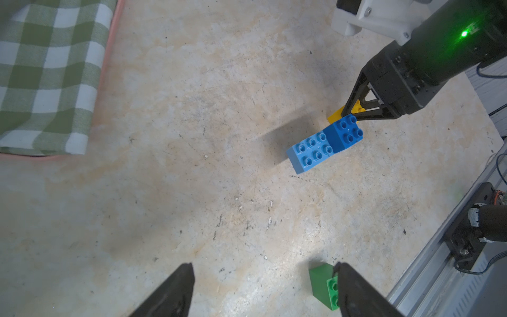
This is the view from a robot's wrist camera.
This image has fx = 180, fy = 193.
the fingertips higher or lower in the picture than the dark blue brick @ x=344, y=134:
lower
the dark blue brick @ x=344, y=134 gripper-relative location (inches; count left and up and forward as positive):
-4, 1, 5
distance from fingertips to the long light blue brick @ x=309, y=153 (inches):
5
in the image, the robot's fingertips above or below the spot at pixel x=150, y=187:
below
